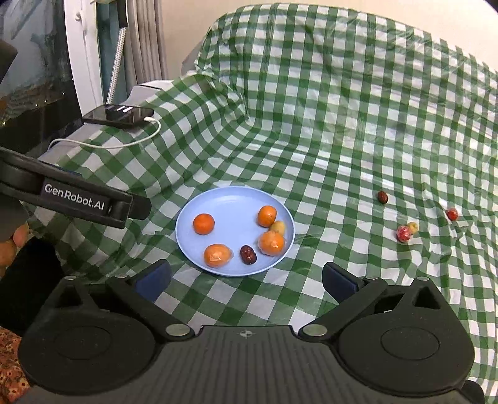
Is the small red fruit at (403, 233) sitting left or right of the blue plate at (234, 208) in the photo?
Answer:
right
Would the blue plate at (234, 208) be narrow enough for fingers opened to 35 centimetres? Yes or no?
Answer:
yes
